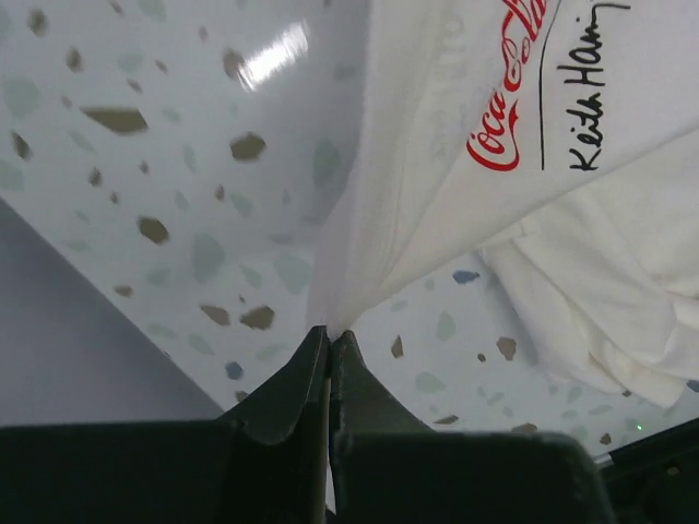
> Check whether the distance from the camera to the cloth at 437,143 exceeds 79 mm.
Yes.
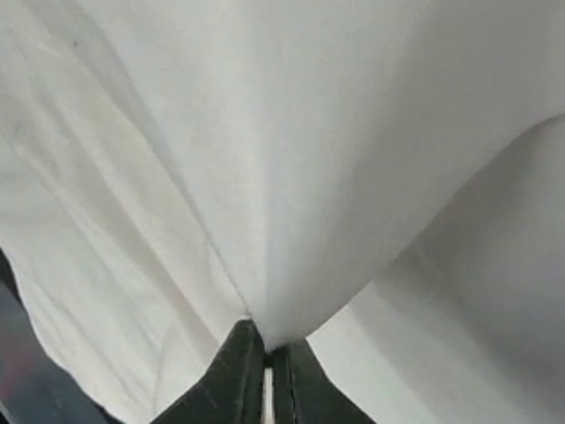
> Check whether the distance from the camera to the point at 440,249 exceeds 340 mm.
No.
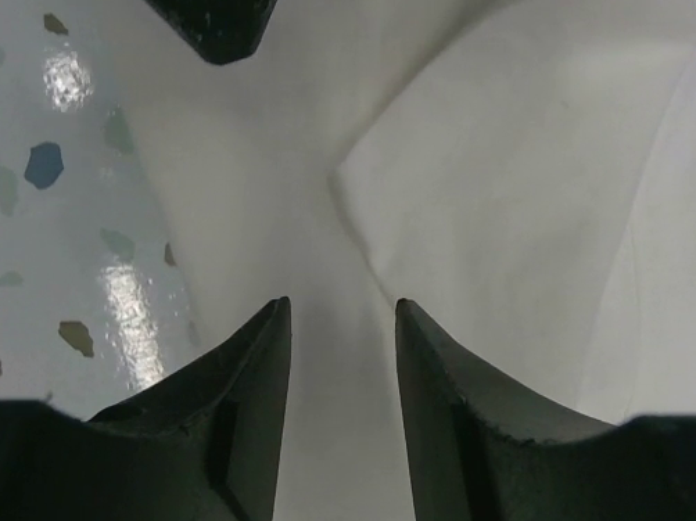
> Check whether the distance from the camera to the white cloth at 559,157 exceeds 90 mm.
Yes.
